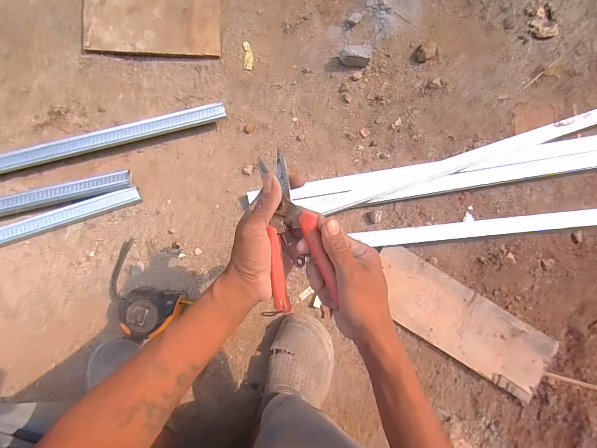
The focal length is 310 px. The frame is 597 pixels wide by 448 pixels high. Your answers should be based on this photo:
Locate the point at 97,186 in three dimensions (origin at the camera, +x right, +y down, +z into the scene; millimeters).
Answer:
(-344, -64, 531)

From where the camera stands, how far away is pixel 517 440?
21.24 inches

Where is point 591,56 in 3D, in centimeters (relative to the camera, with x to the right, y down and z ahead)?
(61.8, -35.3, 65.6)

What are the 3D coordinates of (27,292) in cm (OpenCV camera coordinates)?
(-45.6, 11.5, 52.2)

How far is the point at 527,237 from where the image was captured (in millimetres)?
572

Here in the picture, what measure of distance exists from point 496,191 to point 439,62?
28.0cm

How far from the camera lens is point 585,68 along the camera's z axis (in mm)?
649

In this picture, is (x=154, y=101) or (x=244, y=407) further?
(x=154, y=101)

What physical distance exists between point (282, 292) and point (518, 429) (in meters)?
0.536

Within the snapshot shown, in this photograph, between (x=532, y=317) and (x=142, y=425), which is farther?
(x=532, y=317)

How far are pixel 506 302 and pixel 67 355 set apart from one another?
76.4cm

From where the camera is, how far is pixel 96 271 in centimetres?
53.6

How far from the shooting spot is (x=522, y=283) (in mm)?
560

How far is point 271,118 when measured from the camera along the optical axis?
59.4 centimetres

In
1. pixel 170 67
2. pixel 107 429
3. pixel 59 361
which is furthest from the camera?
pixel 170 67

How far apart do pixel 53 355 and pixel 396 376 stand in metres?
0.554

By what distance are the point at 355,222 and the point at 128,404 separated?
0.429 m

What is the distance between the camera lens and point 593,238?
584 mm

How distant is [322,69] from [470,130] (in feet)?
1.030

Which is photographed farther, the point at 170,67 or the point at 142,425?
the point at 170,67

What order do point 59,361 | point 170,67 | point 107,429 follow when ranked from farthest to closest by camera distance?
point 170,67 > point 59,361 > point 107,429

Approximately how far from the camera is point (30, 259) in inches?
20.82

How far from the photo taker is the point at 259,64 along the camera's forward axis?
59.9 cm
